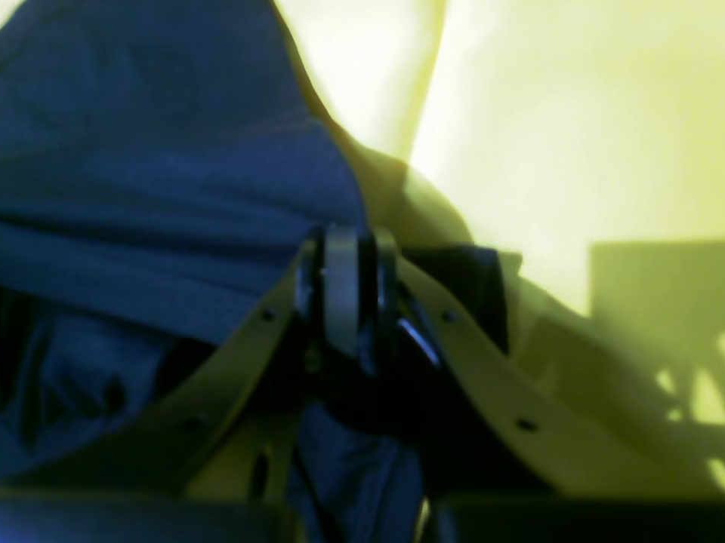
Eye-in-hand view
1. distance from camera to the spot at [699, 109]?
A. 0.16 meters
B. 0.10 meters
A
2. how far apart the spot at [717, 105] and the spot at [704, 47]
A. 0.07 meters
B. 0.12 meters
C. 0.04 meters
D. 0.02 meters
D
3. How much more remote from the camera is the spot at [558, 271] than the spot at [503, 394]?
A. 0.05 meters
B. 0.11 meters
B
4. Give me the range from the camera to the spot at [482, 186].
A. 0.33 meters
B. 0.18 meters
B
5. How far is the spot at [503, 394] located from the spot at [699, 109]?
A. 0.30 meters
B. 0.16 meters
B
